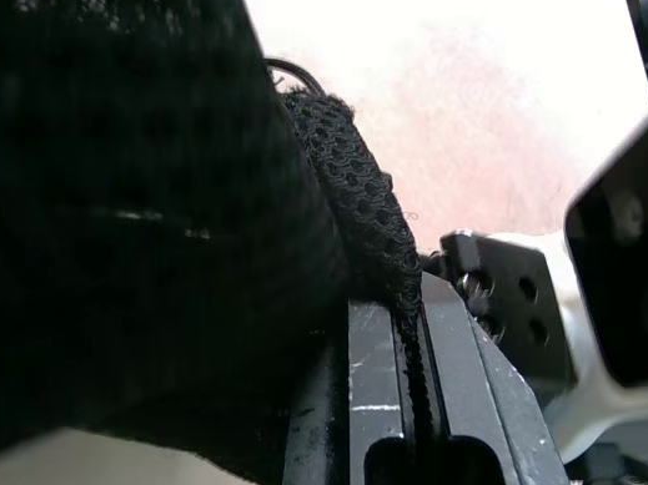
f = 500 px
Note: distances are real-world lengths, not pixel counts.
dist the spot at pixel (568,418) to the spot at pixel (385,363): 8.5 cm
the spot at pixel (385,363) range from camera: 6.6 cm
shallower of the spot at pixel (440,137) and the spot at pixel (568,418): the spot at pixel (568,418)
farther-by the spot at pixel (462,146) vs the spot at pixel (347,247): 20.3 cm
